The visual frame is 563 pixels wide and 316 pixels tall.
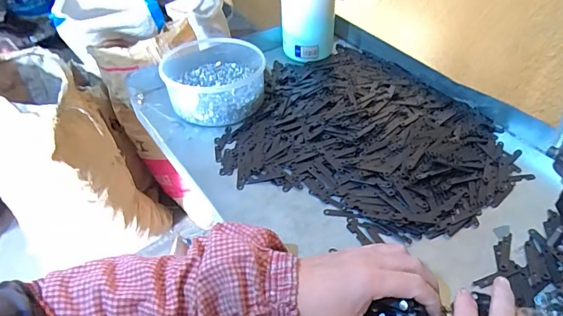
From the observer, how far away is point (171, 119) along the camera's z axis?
61.4 centimetres

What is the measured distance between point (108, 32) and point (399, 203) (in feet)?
4.223

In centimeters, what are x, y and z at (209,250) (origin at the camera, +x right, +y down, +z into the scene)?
(-6.2, 8.0, 35.6)

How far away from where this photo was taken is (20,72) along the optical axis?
1.222m

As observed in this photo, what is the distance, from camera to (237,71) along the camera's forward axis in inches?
25.77

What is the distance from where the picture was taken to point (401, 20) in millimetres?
1595

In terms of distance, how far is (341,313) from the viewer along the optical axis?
1.080 feet

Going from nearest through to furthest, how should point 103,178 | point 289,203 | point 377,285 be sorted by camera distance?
point 377,285, point 289,203, point 103,178

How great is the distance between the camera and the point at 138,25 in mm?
1396

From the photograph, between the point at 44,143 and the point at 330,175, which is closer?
the point at 330,175

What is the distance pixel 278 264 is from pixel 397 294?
0.340 ft

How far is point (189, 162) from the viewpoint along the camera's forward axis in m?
0.542

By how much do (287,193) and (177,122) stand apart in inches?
8.52

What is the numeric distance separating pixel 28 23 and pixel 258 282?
254.0cm

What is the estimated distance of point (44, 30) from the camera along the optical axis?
2.267m

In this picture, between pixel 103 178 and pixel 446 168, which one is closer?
pixel 446 168

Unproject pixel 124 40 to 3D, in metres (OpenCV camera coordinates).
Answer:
(-0.523, -0.394, 1.426)

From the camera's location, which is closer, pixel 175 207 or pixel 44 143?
pixel 44 143

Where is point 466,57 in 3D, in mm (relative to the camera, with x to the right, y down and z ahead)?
(656, -356, 1411)

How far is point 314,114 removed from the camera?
23.08 inches

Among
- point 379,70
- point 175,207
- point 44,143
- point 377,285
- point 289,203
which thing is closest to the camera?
point 377,285

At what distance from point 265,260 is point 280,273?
1.9 cm

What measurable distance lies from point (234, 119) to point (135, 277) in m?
0.293
